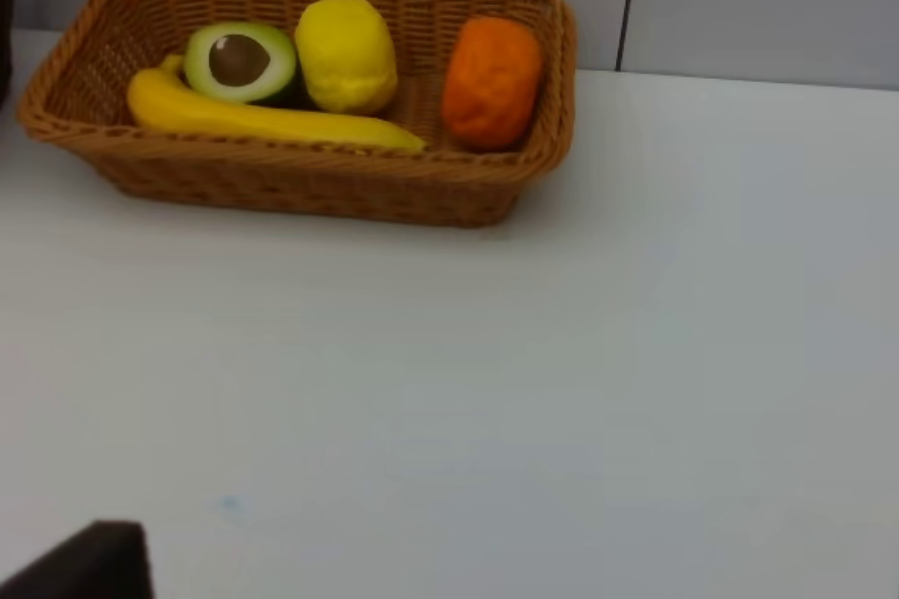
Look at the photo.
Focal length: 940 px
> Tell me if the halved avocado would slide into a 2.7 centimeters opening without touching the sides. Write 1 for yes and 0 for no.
0
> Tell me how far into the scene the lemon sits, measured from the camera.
Approximately 55.2 centimeters.
